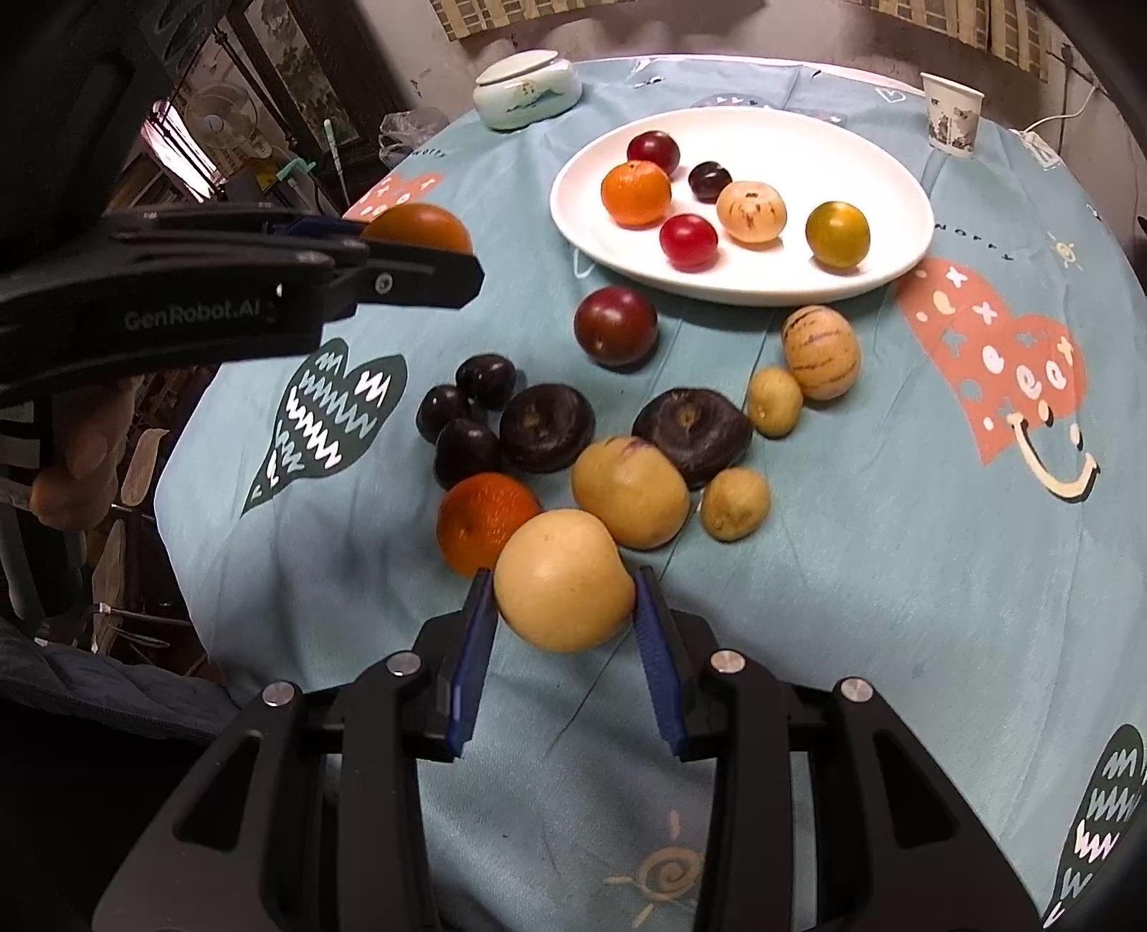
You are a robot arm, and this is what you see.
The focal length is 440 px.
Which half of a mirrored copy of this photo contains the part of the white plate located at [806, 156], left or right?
Left
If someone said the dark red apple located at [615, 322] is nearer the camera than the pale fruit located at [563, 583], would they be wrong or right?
Wrong
